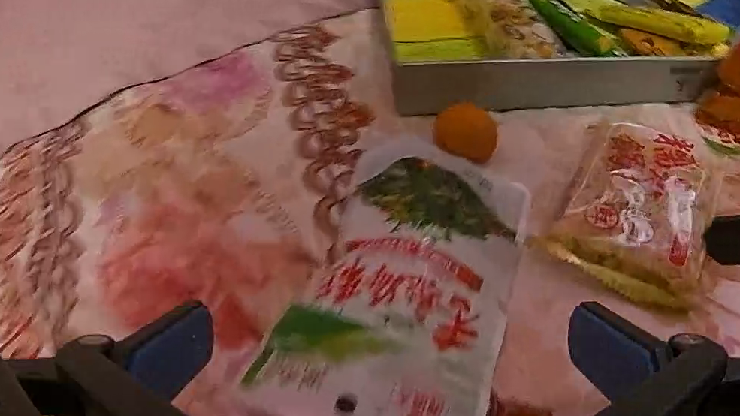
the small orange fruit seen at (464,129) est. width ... 34 millimetres.
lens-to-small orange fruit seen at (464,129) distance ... 280 millimetres.
